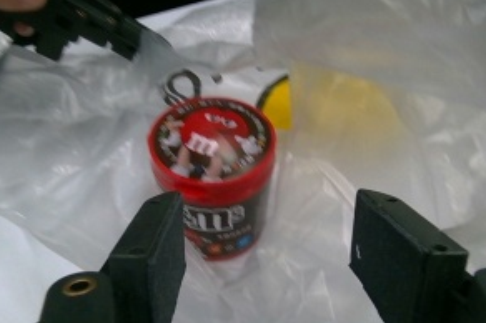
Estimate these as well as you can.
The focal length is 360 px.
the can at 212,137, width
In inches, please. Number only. 2.2
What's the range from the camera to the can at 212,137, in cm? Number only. 17.8
